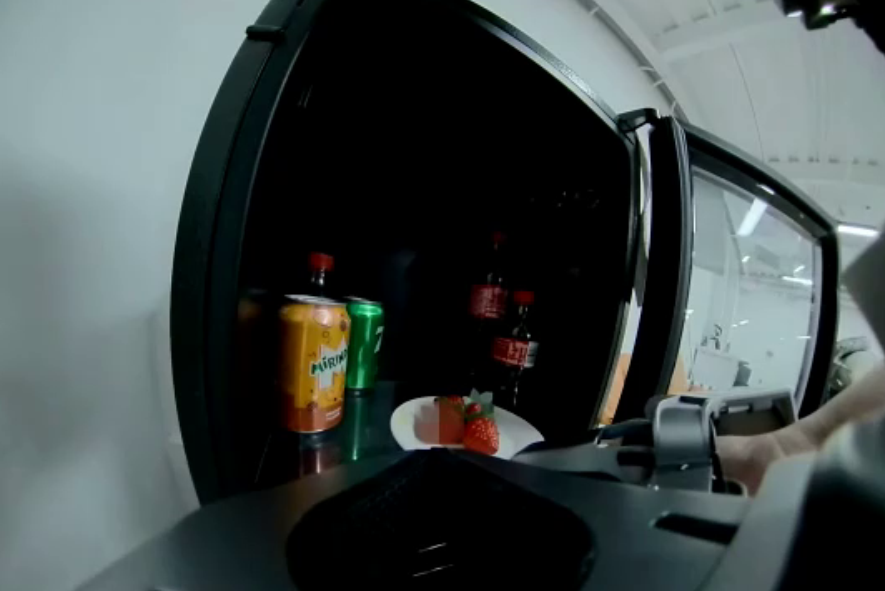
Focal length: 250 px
closer to camera (the green can @ (365, 345) vs the orange can @ (316, 365)) = the orange can
the orange can @ (316, 365) measured width = 5.3 cm
the green can @ (365, 345) / the orange can @ (316, 365) distance = 11.2 cm
